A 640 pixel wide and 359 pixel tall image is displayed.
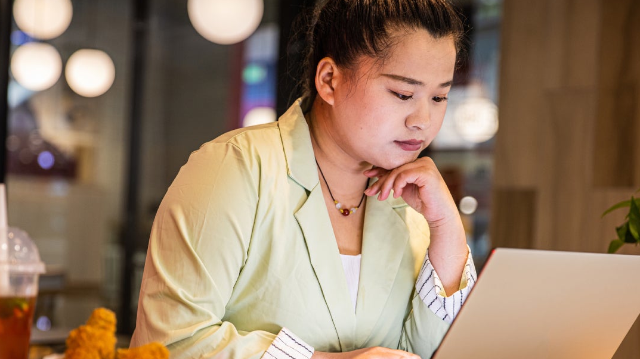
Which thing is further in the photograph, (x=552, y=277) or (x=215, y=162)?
(x=215, y=162)

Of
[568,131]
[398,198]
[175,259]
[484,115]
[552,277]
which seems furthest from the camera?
[484,115]

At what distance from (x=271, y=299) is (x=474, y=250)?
255 cm

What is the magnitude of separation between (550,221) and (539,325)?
82.0 inches

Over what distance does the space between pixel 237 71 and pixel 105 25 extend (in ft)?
3.04

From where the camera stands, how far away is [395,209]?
1504mm

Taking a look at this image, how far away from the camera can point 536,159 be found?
2.99 m

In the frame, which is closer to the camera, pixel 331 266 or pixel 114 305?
pixel 331 266

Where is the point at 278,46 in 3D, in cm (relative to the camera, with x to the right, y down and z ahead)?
(-26, -84, 479)

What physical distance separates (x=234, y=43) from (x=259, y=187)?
13.6 ft

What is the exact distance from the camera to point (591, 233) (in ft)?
9.03

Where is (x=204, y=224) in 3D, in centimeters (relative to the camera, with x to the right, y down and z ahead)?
(-18, 7, 119)

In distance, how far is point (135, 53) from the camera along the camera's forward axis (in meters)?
5.18

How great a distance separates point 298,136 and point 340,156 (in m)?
0.10

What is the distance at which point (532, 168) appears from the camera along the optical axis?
3006 mm

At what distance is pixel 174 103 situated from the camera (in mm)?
5293

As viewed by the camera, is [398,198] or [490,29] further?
[490,29]

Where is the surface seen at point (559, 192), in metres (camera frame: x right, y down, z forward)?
(0.91, 0.05, 2.90)

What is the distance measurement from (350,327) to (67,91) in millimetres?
4097

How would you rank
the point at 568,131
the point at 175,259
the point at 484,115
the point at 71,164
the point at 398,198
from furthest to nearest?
the point at 71,164 > the point at 484,115 > the point at 568,131 > the point at 398,198 > the point at 175,259

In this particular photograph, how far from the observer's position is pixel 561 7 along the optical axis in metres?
2.94

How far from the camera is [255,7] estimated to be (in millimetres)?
4592

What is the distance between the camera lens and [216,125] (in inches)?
208
